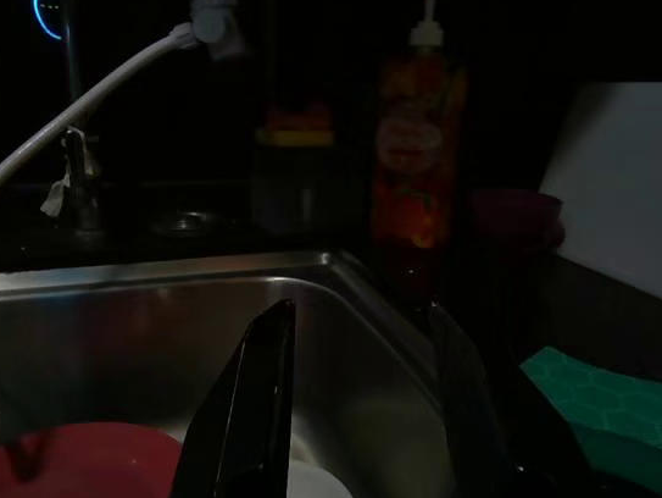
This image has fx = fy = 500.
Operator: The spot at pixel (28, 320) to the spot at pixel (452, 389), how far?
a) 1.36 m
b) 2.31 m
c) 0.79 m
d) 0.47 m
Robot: d
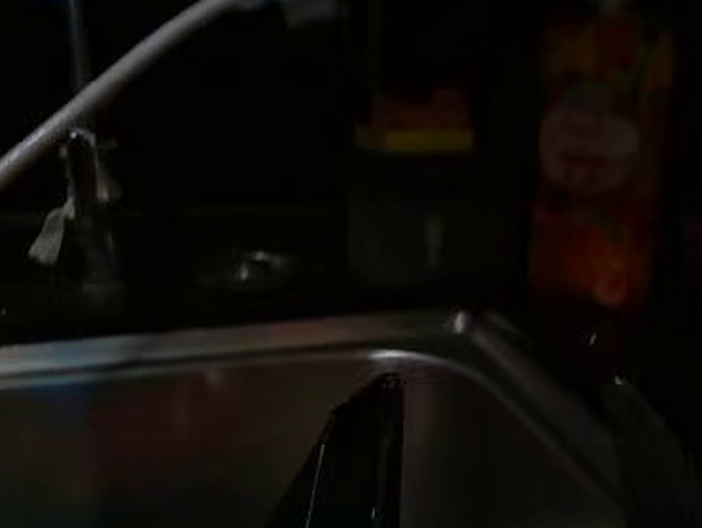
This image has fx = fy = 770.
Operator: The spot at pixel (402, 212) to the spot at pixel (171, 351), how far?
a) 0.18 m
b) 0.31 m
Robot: a
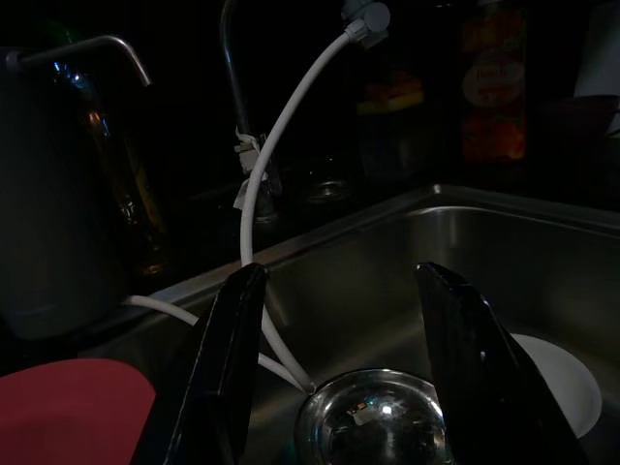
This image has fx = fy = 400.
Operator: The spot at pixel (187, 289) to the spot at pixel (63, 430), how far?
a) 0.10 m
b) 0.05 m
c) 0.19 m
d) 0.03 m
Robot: c
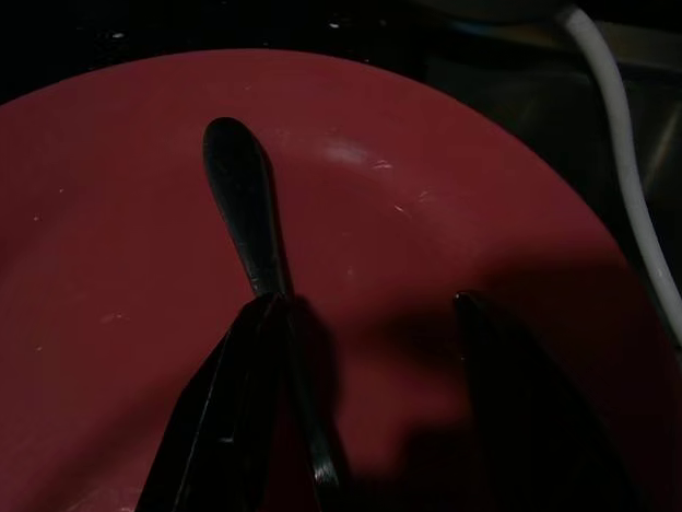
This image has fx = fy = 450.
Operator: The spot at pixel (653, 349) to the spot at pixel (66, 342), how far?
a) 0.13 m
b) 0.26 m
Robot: a
